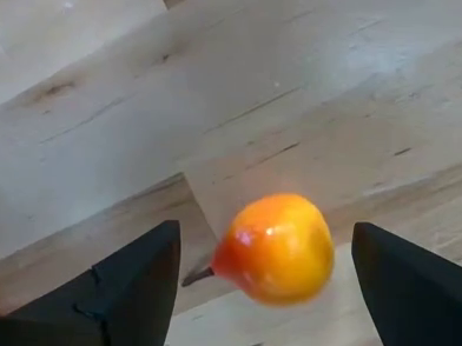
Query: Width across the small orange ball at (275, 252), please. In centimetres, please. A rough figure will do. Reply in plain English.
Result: The width of the small orange ball at (275, 252) is 3 cm.
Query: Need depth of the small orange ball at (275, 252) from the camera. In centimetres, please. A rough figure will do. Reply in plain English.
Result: Relative to the camera, the small orange ball at (275, 252) sits at a depth of 10 cm.
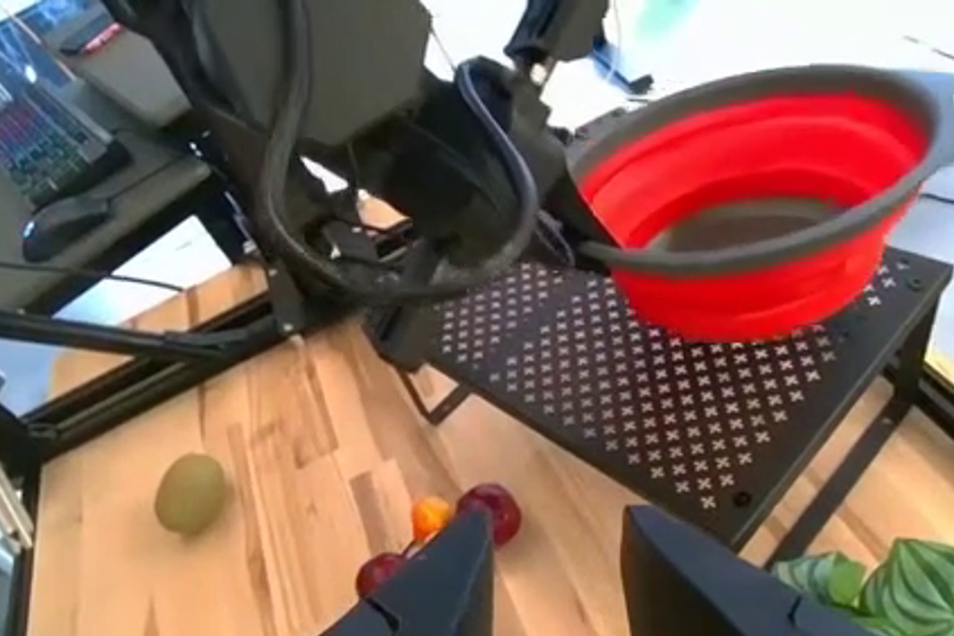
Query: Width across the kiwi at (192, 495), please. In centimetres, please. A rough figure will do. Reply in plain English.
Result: The width of the kiwi at (192, 495) is 5 cm.
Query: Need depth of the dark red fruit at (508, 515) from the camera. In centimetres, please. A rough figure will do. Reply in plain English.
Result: Relative to the camera, the dark red fruit at (508, 515) sits at a depth of 53 cm.
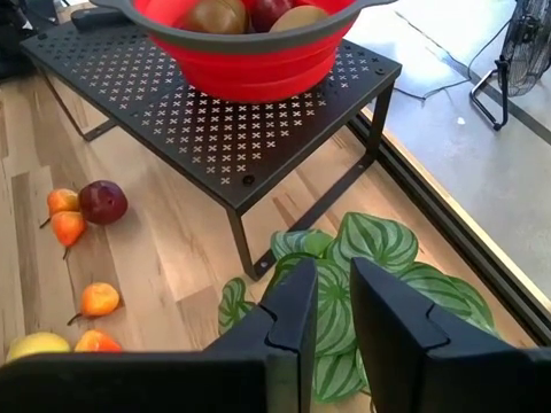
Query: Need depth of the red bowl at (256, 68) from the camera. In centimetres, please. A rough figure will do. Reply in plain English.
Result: Relative to the camera, the red bowl at (256, 68) sits at a depth of 26 cm.
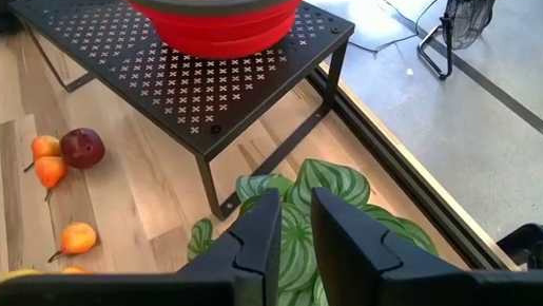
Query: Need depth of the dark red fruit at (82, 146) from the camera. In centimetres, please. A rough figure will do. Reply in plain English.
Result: Relative to the camera, the dark red fruit at (82, 146) sits at a depth of 38 cm.
